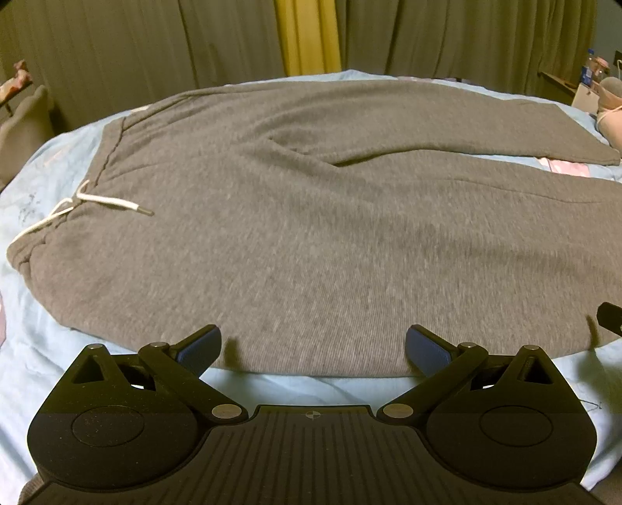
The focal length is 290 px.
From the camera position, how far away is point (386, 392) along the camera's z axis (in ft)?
0.522

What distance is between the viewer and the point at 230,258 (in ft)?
0.717

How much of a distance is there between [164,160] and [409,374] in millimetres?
322

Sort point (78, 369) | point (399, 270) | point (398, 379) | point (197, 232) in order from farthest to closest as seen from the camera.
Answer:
point (197, 232), point (399, 270), point (398, 379), point (78, 369)

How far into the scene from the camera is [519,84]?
90.0 centimetres

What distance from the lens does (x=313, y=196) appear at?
0.232m

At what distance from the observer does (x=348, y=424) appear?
5.9 centimetres

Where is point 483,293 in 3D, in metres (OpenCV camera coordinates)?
(0.117, 0.022, 0.178)

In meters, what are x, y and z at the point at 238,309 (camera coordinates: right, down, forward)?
(-0.051, 0.032, 0.191)

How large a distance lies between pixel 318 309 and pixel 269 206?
105 millimetres

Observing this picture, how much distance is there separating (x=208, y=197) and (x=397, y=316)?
0.194 metres

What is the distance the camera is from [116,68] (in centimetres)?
85.9

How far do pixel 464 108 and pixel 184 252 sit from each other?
339 millimetres

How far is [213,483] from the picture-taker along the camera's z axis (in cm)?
4.1

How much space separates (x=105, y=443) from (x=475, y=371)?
0.337ft

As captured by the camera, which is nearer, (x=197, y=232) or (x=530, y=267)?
(x=530, y=267)

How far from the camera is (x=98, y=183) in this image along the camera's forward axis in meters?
0.295

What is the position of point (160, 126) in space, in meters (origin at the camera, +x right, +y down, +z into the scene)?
(-0.232, -0.204, 0.364)

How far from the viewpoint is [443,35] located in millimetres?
843

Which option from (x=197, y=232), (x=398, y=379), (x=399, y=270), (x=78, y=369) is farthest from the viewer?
(x=197, y=232)

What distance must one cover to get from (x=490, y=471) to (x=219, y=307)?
0.184m

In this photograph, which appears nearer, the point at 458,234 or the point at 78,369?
the point at 78,369

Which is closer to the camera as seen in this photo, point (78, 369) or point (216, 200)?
point (78, 369)
